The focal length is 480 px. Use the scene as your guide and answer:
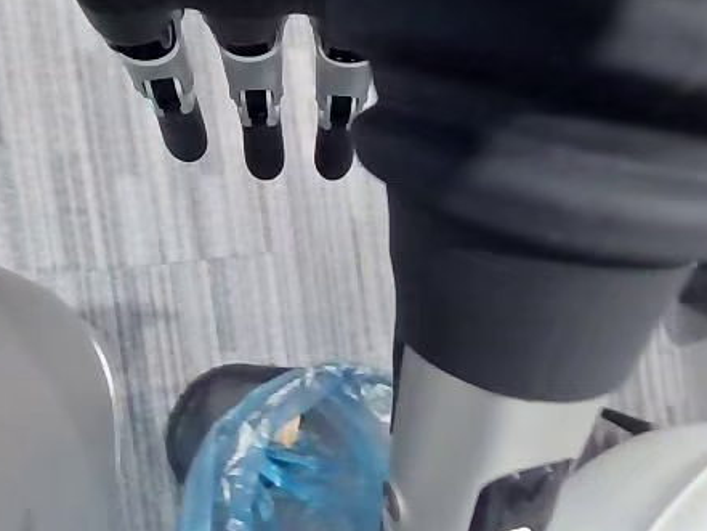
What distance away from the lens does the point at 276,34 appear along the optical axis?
0.108 meters

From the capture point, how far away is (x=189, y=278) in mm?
606

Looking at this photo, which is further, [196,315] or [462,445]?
[196,315]

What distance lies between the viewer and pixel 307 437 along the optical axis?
0.548m

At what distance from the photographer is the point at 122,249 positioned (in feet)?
1.849

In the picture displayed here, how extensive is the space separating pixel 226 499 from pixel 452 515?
31.4cm

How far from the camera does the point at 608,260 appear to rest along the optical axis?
0.060 metres

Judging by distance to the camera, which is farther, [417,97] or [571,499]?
[571,499]

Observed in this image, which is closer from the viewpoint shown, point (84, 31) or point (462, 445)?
point (462, 445)

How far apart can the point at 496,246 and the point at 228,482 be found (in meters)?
0.357

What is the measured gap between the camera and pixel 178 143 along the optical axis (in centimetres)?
16.3

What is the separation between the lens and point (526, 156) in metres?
0.057

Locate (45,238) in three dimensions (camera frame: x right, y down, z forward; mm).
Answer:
(-333, -30, 523)

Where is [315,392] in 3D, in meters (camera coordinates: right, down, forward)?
(-0.033, 0.108, 0.422)

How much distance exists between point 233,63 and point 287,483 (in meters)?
0.492

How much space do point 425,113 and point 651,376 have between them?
1391 mm

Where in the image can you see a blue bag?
(281,493)

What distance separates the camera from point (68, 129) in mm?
535
